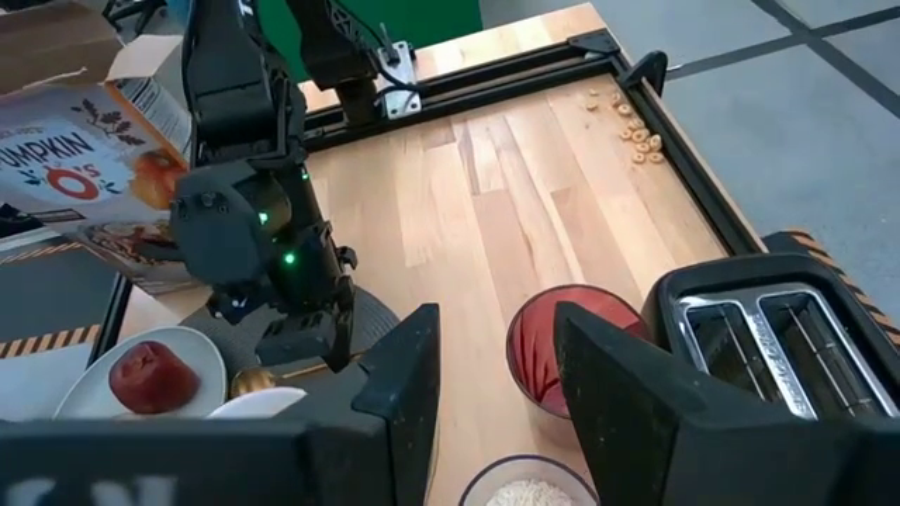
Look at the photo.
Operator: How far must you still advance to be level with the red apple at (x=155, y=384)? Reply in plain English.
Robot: The gripper's remaining advance to be level with the red apple at (x=155, y=384) is 26.3 cm.
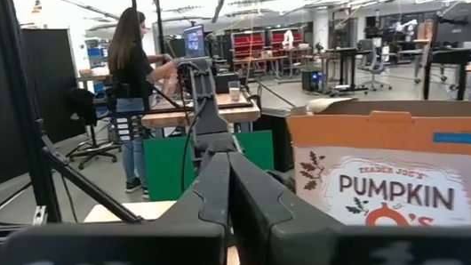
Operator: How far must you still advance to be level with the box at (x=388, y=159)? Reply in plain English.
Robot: The gripper's remaining advance to be level with the box at (x=388, y=159) is 14.3 cm.
